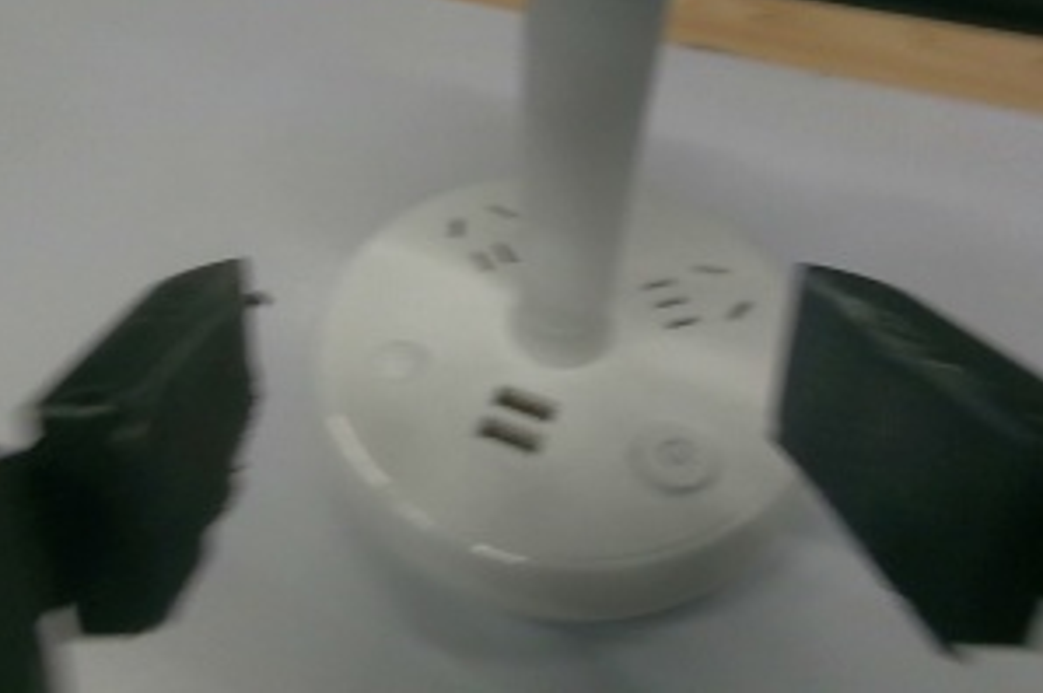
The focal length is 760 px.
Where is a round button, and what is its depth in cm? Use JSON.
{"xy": [673, 463], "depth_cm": 15.2}
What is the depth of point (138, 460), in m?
0.064
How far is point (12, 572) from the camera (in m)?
0.053
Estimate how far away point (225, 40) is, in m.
0.335
